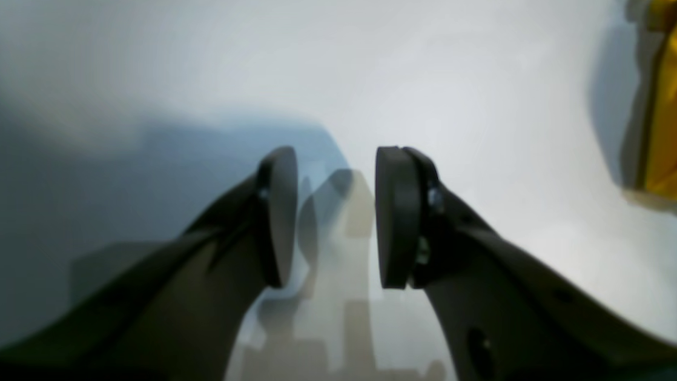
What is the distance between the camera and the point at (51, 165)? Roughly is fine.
Its depth is about 5in.
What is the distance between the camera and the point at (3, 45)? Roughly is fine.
Its depth is about 5in.
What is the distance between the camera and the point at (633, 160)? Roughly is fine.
Its depth is about 6in.
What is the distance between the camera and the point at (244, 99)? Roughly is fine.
Its depth is about 6in.
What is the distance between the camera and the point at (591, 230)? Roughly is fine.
Its depth is about 6in.
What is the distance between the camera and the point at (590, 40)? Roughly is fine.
Its depth is about 6in.
